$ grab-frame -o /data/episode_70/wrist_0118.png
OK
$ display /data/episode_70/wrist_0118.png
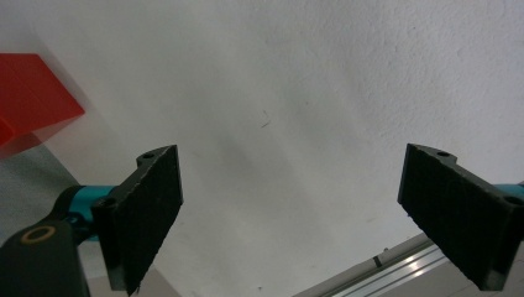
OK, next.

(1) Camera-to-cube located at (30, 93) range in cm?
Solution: 10.5
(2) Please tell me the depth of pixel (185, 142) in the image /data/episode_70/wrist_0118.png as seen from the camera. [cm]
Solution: 13.4
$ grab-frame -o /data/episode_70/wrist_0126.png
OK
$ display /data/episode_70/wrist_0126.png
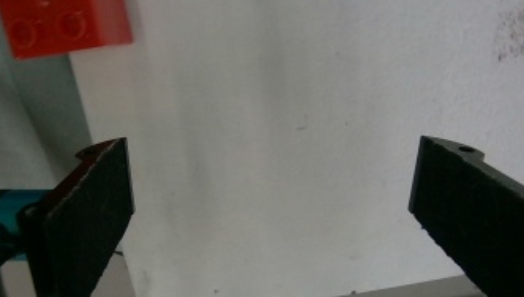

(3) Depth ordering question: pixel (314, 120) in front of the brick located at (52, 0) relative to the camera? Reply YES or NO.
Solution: NO
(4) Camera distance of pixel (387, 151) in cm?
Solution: 18.3
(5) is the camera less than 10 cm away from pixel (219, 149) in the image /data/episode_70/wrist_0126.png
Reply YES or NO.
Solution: NO
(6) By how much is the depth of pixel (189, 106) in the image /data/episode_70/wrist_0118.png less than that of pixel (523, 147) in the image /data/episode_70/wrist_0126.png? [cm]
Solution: 6.8
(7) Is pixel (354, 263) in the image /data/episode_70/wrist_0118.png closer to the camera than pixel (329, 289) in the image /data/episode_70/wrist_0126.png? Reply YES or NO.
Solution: YES
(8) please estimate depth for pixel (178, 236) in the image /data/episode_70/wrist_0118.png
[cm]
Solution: 14.8
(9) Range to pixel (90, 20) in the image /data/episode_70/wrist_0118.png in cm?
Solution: 11.6
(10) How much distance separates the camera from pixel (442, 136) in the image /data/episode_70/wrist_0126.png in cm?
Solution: 18.6
